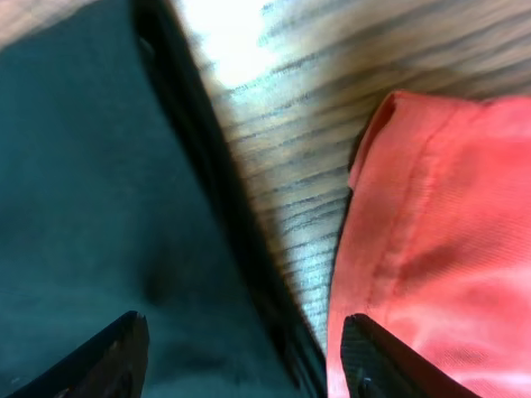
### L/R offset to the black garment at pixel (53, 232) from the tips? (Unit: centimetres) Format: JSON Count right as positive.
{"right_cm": -6.6}

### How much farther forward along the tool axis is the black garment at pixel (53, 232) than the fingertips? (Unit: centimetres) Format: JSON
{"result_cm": 3.7}

